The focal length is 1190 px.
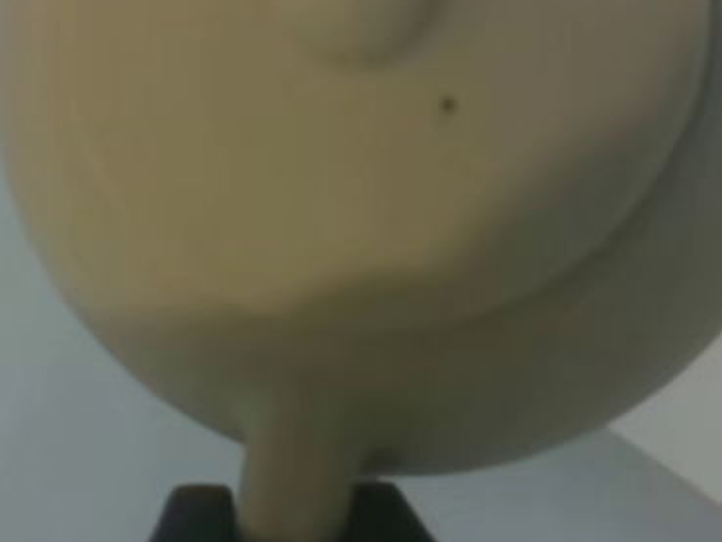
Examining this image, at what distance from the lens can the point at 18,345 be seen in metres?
0.482

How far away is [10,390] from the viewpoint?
0.482 m

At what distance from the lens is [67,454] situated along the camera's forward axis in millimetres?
487

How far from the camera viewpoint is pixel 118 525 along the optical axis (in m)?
0.491
